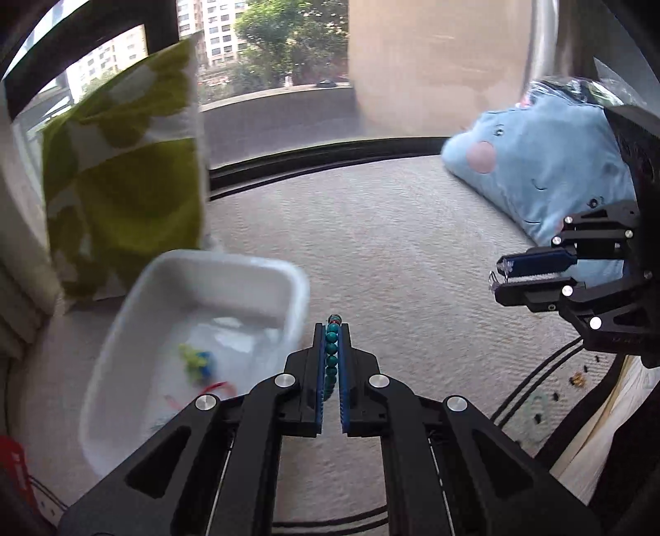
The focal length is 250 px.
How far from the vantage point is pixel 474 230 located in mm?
396

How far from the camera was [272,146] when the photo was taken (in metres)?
0.508

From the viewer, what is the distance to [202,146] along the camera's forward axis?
0.306 meters

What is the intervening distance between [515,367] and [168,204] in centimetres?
49.2

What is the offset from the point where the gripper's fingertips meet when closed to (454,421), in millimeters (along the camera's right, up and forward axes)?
(37, -10, -73)

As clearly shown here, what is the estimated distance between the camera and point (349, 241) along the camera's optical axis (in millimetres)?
378

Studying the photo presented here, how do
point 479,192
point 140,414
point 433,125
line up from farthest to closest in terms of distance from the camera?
point 433,125 > point 479,192 > point 140,414

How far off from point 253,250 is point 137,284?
0.179 meters

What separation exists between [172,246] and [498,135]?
58.9 centimetres

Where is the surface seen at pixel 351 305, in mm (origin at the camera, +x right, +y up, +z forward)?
(27, -45, 306)

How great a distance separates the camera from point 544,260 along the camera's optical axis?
12.2 centimetres

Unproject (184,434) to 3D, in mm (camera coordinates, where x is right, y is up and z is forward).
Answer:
(-42, -48, 53)

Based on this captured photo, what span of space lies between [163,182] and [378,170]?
42.4cm

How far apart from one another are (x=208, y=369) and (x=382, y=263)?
26.2cm

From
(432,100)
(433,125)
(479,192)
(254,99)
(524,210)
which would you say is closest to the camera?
(524,210)

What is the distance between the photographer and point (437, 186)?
1.589 ft

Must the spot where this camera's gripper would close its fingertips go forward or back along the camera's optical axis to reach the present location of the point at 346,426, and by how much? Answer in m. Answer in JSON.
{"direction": "back", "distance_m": 0.064}

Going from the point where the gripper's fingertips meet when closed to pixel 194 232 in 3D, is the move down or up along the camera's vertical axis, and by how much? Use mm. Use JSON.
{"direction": "up", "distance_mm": 83}

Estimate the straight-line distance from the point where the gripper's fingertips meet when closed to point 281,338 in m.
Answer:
0.163

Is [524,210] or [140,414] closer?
[140,414]

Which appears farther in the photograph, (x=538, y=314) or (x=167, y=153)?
(x=538, y=314)

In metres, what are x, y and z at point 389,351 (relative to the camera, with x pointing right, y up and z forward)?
(0.067, -0.092, 0.266)

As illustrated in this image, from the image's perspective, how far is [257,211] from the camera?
43.1cm

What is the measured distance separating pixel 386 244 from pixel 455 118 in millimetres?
580

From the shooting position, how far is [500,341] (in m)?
0.262

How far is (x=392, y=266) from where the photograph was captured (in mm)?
346

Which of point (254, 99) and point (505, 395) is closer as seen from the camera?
point (505, 395)
